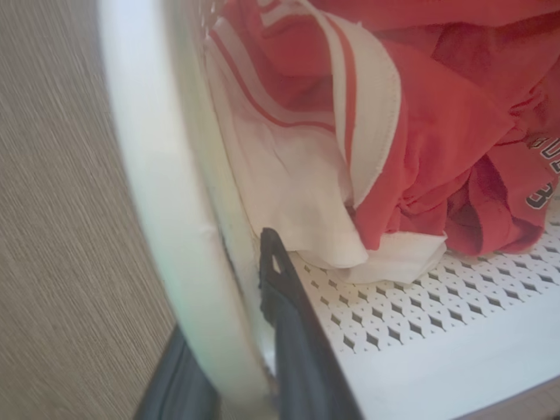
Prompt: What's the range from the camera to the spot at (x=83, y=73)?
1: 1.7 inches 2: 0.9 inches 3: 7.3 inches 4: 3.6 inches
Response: 3: 7.3 inches

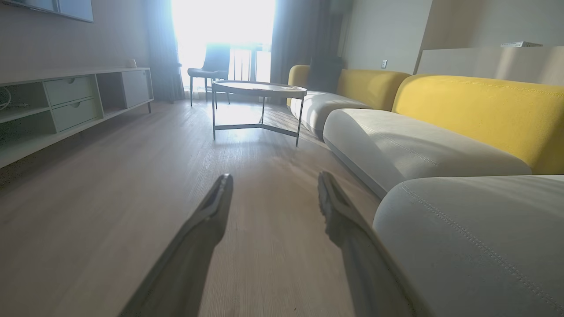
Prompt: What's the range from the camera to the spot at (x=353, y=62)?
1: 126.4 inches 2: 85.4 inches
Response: 1: 126.4 inches

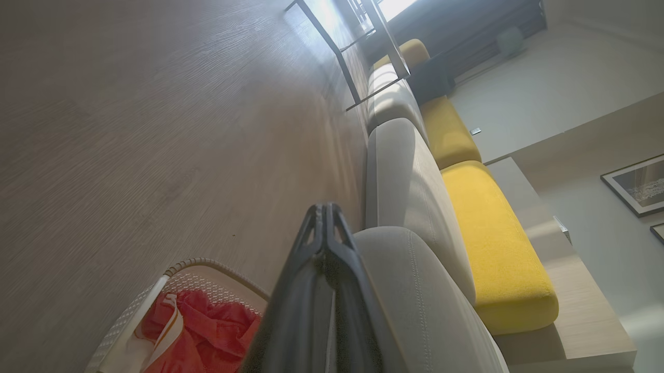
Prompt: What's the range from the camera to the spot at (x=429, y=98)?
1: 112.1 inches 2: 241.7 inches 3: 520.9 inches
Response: 1: 112.1 inches

